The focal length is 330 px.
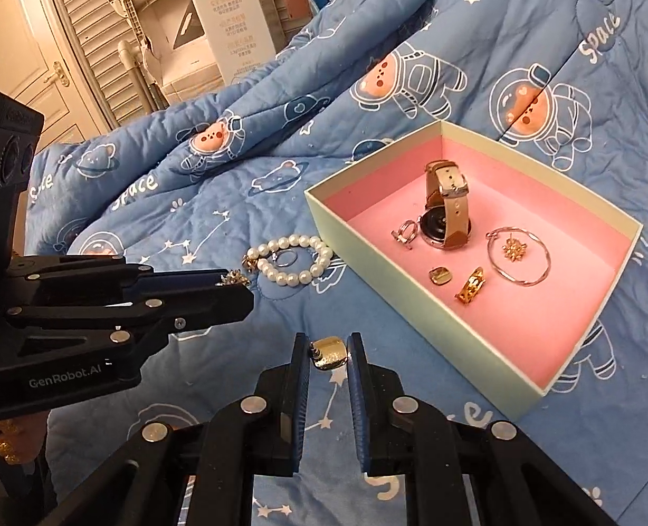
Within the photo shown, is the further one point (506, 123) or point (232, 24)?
point (232, 24)

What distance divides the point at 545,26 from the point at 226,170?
1.258 ft

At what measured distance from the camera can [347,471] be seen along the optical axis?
5.70 inches

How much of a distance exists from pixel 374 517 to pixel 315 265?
176mm

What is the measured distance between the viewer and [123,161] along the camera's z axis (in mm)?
325

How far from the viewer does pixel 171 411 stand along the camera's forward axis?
18.4cm

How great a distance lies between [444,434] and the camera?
66 millimetres

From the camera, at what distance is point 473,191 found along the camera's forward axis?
0.857ft

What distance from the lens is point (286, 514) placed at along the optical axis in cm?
13.2

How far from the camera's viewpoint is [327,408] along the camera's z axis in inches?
6.79

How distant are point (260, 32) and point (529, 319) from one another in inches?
23.56

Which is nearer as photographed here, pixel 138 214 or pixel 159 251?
pixel 159 251

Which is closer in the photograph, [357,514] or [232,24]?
[357,514]

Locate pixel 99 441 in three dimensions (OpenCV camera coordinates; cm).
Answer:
(-16.4, 13.2, 16.8)

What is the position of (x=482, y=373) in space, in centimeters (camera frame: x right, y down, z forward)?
(7.9, 5.6, 14.3)

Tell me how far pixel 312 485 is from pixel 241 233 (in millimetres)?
218

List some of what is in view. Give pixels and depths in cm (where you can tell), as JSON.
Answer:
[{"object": "watch", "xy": [445, 205]}, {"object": "box", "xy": [520, 335], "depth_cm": 17.0}, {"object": "small gold earring", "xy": [329, 352], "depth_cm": 11.9}]

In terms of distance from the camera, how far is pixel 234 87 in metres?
0.357
